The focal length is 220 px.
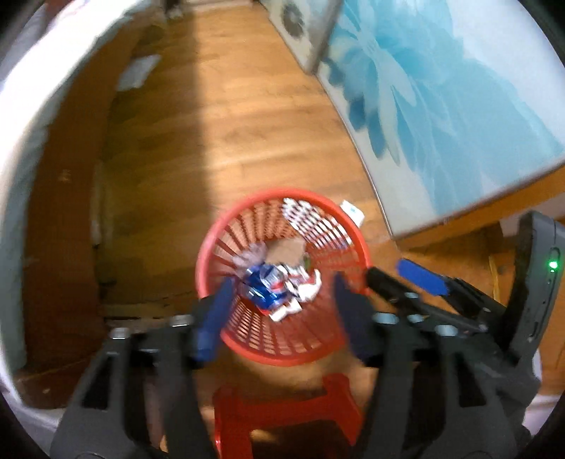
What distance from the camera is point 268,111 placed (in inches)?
25.41

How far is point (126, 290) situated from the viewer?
459mm

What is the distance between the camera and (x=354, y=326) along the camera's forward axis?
7.5 cm

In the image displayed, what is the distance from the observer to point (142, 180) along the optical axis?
531mm

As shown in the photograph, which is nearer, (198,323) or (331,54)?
(198,323)

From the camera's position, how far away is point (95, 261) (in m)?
0.46

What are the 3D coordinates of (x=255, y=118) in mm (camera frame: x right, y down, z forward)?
(-85, -356, 631)

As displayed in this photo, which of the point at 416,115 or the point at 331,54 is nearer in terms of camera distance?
the point at 416,115

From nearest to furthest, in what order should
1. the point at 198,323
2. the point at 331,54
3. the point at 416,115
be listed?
the point at 198,323 < the point at 416,115 < the point at 331,54

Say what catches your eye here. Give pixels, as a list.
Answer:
- basket (254,208)
- red plastic stool (282,413)

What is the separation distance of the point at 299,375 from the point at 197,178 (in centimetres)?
62.2

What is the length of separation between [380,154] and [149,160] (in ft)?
2.23

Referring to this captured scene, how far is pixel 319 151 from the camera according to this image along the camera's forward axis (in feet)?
2.08

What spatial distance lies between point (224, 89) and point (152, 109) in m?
0.27

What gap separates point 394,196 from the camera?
54.5 cm

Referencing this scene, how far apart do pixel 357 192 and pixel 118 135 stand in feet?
2.72

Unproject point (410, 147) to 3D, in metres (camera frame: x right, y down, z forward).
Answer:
(0.308, -0.197, 0.431)

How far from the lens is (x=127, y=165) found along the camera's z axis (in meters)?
0.53
